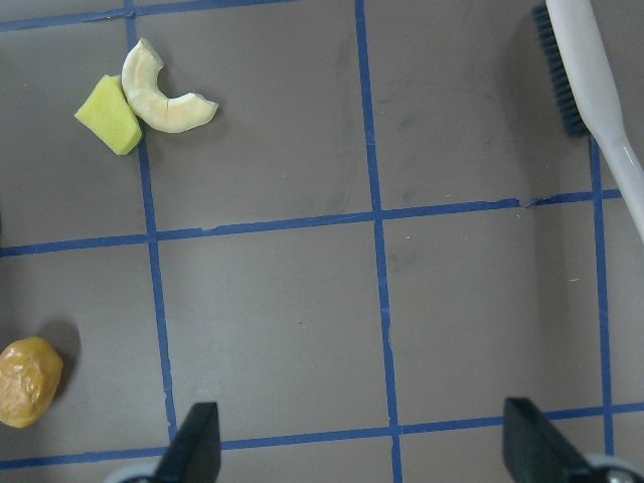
From the end effector fingertips to the brush handle at 622,161 it is 41.1 cm.
